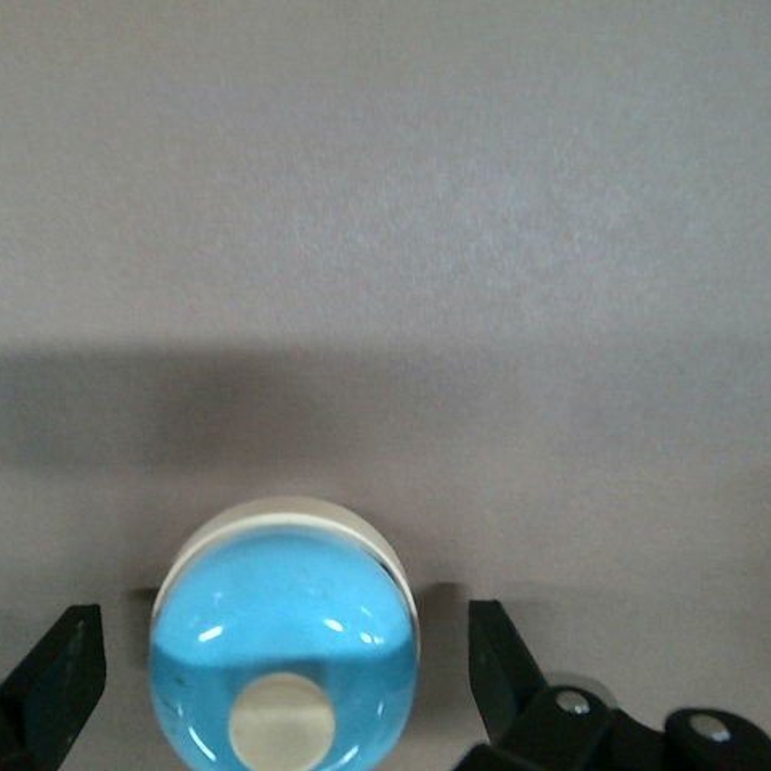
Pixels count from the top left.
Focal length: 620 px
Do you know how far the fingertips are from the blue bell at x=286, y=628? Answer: about 4.8cm
